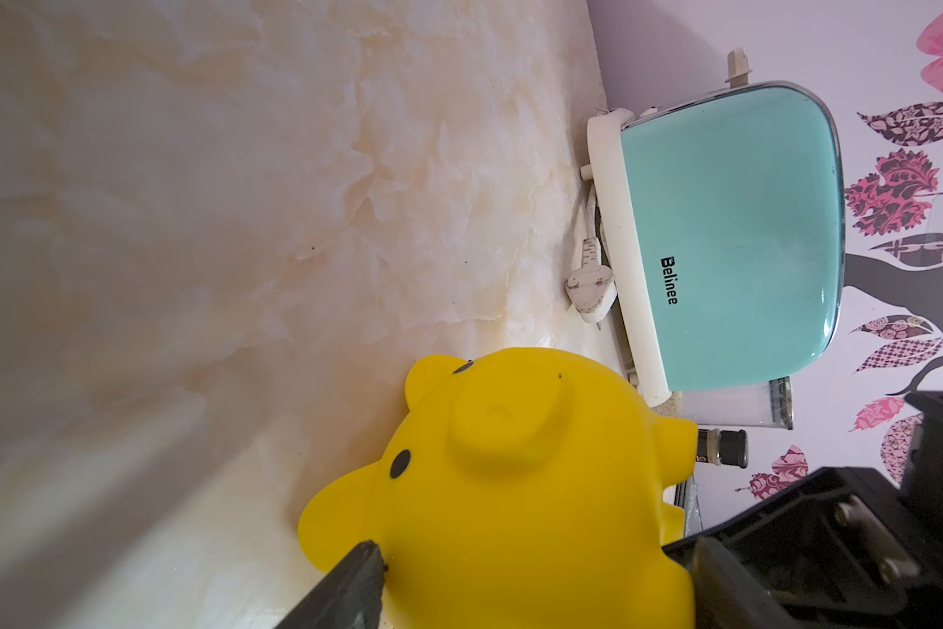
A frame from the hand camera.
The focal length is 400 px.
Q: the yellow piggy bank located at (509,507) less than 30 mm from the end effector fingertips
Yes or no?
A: yes
